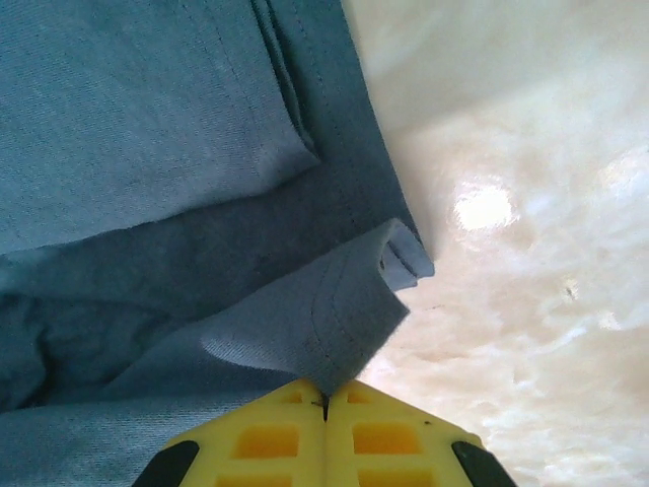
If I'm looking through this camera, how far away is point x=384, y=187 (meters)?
Approximately 0.127 meters.
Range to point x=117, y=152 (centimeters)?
13.1 centimeters from the camera.
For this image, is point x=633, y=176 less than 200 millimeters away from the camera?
Yes
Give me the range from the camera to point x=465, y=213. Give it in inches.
Its depth is about 5.3 inches.
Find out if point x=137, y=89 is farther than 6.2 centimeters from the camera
Yes
